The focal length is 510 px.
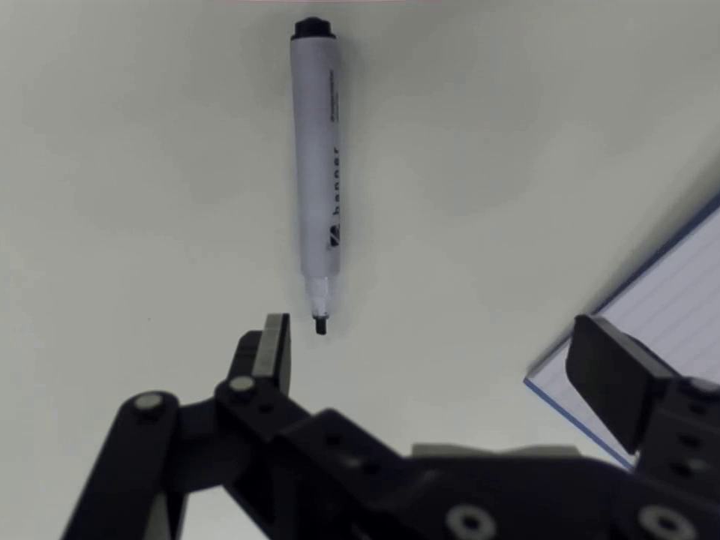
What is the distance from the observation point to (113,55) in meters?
0.202

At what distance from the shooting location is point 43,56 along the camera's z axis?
20.3 cm

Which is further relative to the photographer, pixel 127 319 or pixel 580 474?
pixel 127 319

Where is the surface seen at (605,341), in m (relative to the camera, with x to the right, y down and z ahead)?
(0.067, 0.020, 0.146)

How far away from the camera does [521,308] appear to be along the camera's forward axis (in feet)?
0.705

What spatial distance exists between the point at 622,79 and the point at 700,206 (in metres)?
0.057

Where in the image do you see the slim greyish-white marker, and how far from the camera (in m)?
(316, 156), 0.191 m

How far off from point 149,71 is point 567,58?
161 mm

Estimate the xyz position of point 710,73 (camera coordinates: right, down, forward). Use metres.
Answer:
(0.125, -0.070, 0.192)

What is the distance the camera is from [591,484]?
8.4 cm

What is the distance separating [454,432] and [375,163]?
0.399 feet

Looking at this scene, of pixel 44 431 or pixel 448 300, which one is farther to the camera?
pixel 44 431

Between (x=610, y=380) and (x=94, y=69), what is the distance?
21.7cm

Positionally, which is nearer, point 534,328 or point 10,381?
point 534,328

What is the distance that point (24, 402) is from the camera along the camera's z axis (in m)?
0.239

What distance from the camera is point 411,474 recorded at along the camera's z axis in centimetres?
8.3

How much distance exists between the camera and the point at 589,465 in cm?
8.9

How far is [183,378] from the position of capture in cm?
23.1
